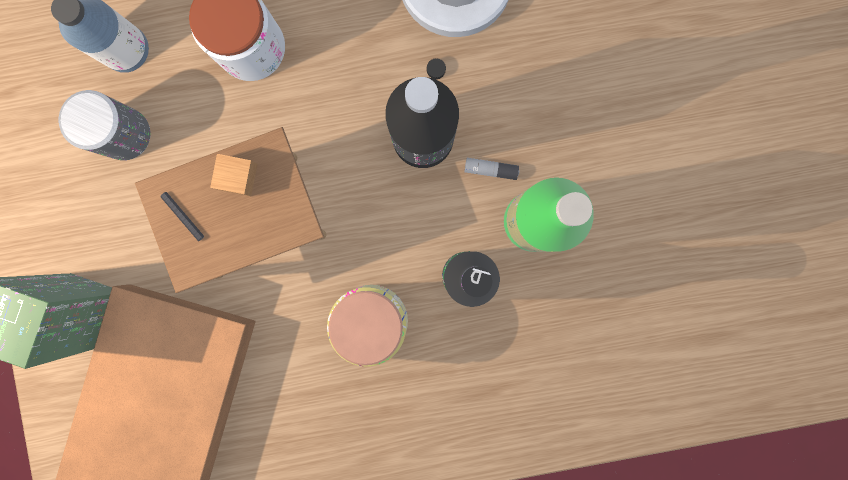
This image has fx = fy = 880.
the bottle at (101, 33) depth value (mm)	959
the cap at (436, 68) depth value (mm)	1077
the jar at (238, 36) depth value (mm)	950
the point at (142, 243) depth value (mm)	1089
the point at (225, 240) depth value (mm)	943
the point at (392, 306) depth value (mm)	975
estimated depth of the point at (727, 211) (mm)	1087
distance from camera to the point at (196, 239) (mm)	943
